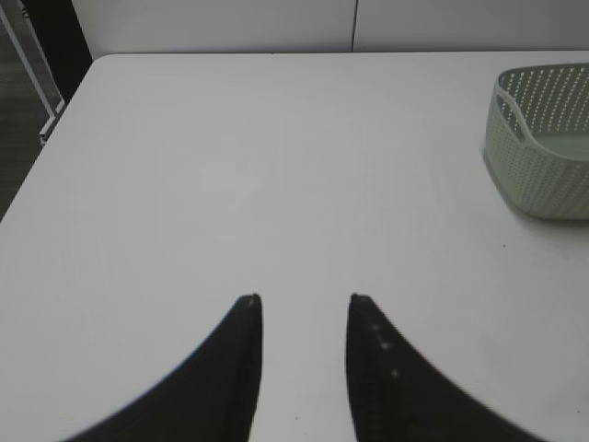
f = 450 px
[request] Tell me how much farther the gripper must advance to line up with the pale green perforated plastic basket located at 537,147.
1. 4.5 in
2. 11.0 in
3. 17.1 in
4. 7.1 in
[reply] 2. 11.0 in
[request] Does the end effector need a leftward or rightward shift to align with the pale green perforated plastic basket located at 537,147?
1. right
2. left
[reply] 1. right
